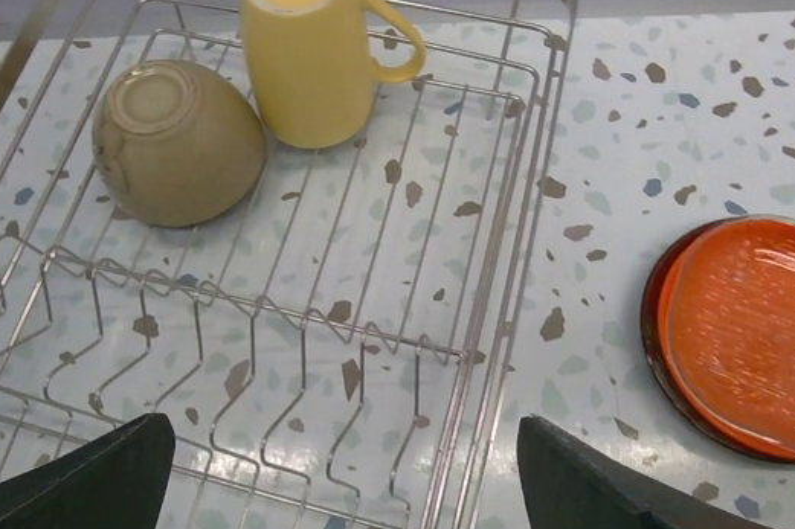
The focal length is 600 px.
Question: What's the distance to the tan bowl from the camera position, in mm?
Answer: 348 millimeters

Question: the tan bowl how wide
Use mm.
Answer: 101 millimeters

Question: Please tell me the depth of the rack as seen from the camera. Use mm.
Answer: 388 millimeters

Question: Depth estimate for the mug, please. Use mm.
Answer: 326 millimeters

